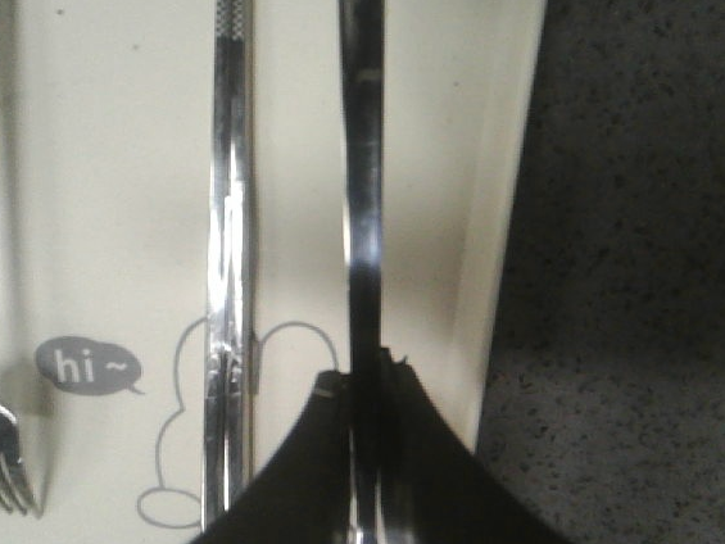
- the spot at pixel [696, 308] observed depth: 17.0 centimetres
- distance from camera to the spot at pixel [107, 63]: 16.4 centimetres
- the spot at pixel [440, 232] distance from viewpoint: 16.8 centimetres
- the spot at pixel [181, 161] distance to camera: 16.9 centimetres
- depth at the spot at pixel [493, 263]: 16.7 centimetres
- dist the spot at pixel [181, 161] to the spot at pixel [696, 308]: 14.2 centimetres
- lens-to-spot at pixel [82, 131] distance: 16.9 centimetres
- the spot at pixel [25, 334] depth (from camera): 18.5 centimetres
